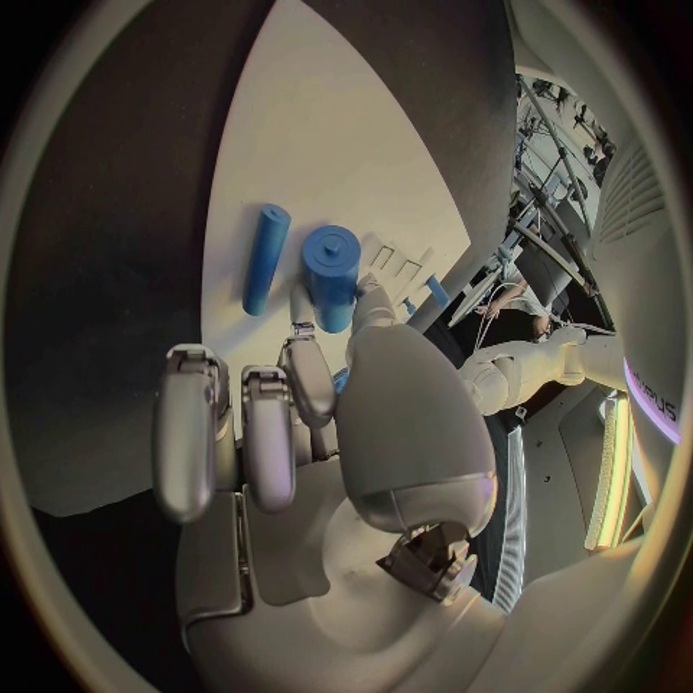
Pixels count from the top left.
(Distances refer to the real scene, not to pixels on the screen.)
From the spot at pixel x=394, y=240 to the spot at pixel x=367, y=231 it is 40 mm.
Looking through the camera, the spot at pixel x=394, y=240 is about 161 mm away.
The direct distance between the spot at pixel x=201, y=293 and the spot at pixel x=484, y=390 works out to 417 mm.
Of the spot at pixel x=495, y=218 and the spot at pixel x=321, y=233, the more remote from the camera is the spot at pixel x=495, y=218.
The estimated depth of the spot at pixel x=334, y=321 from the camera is 130 mm.
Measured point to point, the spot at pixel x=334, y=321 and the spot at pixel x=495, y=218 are 423 mm apart.
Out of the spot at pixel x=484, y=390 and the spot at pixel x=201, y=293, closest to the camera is the spot at pixel x=201, y=293.
